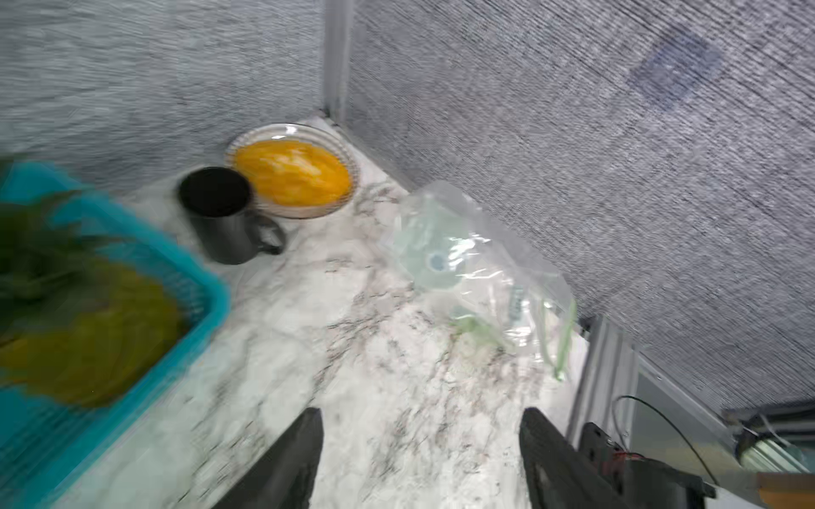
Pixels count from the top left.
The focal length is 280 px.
- If the next step is backing off from the pineapple, which way, left or right in the camera image, should the gripper head?
Options: right | left
- right
- Viewing this photo on a small screen that starts at the top and scrolls down, which of the black mug or the pineapple comes into view first?
Options: the pineapple | the black mug
- the black mug
- Measured horizontally, which side edge of the photo is a shorter distance from the black mug: right or left?
Options: right | left
- left
- Does the black mug fall short of being as close to the camera as the pineapple?
Options: yes | no
- yes
- If depth is the z coordinate along the optical axis, pointing away from the lens, is the depth of the black mug lower than that of the pineapple?
Options: no | yes
- no
